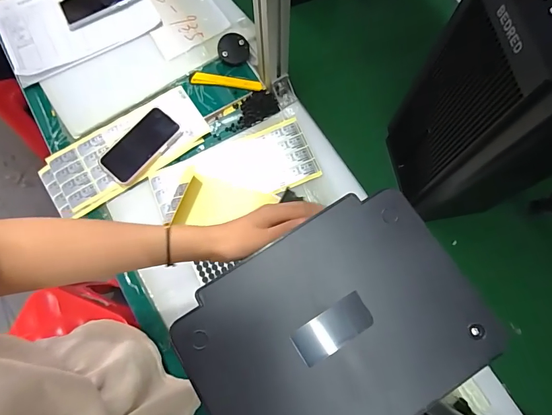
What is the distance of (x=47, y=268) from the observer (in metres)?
0.362

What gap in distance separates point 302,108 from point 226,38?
0.663ft

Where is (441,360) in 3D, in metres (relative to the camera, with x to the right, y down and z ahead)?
(0.108, 0.100, 0.242)

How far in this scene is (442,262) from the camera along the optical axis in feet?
0.847

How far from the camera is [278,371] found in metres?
0.247

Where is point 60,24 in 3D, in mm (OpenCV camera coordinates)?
(-433, -366, 746)

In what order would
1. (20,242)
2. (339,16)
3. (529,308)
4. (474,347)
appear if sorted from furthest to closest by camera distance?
(339,16)
(529,308)
(20,242)
(474,347)

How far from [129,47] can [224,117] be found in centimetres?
24.7

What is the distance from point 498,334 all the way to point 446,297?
0.038 m

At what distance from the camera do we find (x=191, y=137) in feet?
2.219

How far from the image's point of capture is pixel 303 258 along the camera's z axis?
0.263 metres

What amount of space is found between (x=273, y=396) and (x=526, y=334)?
20.81 inches

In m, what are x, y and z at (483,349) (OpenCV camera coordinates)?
(0.135, 0.092, 0.241)

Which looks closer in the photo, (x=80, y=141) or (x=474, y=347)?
(x=474, y=347)

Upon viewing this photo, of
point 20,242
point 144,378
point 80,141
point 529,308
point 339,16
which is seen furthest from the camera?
point 339,16

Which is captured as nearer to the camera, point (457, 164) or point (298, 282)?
point (298, 282)

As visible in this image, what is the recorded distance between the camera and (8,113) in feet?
3.724

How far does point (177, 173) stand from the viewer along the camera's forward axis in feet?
2.146

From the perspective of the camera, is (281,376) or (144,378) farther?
(144,378)

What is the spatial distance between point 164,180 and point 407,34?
538 millimetres

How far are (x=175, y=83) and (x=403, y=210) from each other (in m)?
0.572

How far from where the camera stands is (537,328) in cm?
58.6

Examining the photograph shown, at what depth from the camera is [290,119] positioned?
2.202ft
